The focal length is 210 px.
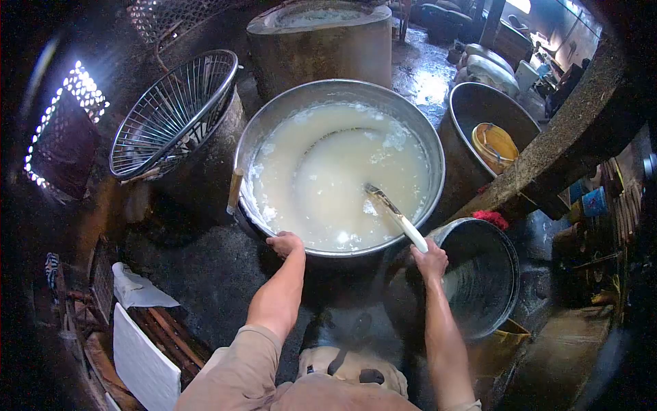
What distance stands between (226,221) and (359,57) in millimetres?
1538

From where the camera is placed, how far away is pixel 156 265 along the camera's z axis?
1.003 metres

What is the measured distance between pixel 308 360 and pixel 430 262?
1.496 ft

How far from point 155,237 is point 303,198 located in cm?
107.2

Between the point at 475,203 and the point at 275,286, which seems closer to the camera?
the point at 275,286

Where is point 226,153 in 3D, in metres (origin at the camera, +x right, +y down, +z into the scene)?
(-0.544, -0.271, 0.928)

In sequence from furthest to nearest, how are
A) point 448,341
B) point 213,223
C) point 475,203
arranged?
1. point 213,223
2. point 475,203
3. point 448,341

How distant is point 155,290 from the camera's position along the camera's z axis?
0.918 meters

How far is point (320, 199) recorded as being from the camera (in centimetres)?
81.3

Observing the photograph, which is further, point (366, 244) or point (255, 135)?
point (255, 135)

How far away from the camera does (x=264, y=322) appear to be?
10.53 inches

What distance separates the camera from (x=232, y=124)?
2.917 ft

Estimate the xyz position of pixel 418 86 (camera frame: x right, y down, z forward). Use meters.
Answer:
(0.922, -1.355, 1.948)

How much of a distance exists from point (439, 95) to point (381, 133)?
162.2 centimetres

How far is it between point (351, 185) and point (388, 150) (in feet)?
0.756

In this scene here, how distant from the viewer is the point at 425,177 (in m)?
0.806

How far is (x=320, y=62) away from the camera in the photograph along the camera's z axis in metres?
1.131

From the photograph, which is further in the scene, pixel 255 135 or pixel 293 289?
pixel 255 135

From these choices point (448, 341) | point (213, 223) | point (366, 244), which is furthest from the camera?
point (213, 223)

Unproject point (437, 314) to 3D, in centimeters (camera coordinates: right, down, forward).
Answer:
(22.0, 23.1, 37.8)

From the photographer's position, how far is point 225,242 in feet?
4.321

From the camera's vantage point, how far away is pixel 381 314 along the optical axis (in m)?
1.150

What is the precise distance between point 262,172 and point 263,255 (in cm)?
76.3
